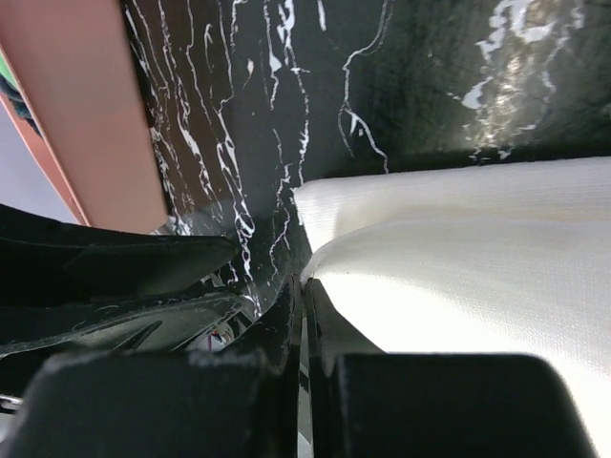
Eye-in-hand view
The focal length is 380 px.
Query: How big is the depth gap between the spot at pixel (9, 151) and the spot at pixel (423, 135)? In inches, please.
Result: 15.7 in
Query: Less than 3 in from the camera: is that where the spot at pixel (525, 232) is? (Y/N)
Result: N
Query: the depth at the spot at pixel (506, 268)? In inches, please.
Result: 4.6 in
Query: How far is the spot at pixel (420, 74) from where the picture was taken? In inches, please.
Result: 4.8 in
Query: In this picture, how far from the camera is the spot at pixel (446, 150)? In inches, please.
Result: 5.0 in
